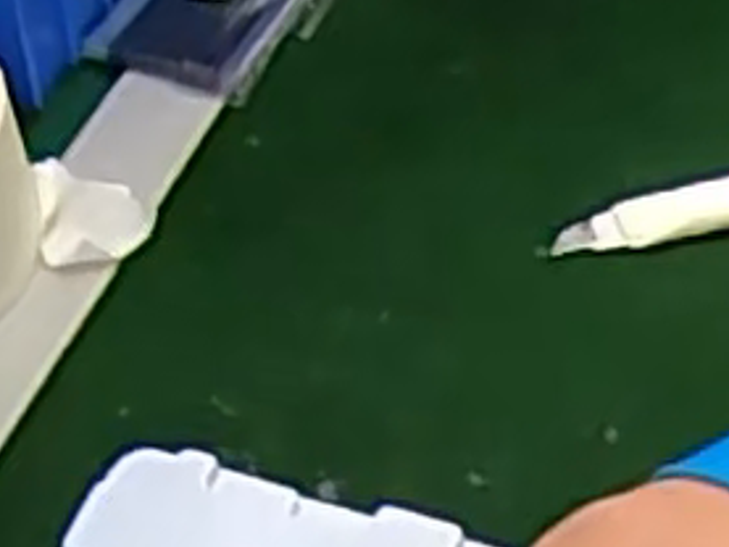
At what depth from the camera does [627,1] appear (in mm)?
596

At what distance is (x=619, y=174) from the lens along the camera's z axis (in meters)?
0.532

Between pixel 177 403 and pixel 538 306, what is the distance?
4.20 inches

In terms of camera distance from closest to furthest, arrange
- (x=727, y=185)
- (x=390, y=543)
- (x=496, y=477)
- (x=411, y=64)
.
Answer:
(x=390, y=543) < (x=496, y=477) < (x=727, y=185) < (x=411, y=64)

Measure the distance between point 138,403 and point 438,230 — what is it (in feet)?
0.359

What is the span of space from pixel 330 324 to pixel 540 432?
6.8 centimetres

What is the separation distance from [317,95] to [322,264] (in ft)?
0.250

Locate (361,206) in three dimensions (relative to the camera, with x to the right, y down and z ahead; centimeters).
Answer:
(-0.1, -2.1, 53.6)

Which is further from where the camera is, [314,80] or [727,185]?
[314,80]

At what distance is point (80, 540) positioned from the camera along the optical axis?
1.335ft

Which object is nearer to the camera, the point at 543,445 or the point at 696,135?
the point at 543,445

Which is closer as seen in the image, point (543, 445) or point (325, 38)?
point (543, 445)

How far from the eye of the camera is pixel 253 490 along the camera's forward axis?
1.368 ft

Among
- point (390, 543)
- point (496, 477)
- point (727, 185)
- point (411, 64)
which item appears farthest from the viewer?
point (411, 64)

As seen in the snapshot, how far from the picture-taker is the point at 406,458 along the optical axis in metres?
0.467

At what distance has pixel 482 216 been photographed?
529 millimetres

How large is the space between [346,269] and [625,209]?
0.270 feet

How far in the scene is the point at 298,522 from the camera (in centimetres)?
41.2

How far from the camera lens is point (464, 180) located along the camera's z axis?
1.784 feet

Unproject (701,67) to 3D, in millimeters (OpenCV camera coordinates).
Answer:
(107, -66, 565)

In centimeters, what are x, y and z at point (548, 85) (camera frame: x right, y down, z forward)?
(6.0, -6.2, 57.4)

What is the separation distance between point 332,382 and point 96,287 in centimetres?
8.0

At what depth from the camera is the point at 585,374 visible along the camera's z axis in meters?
0.484
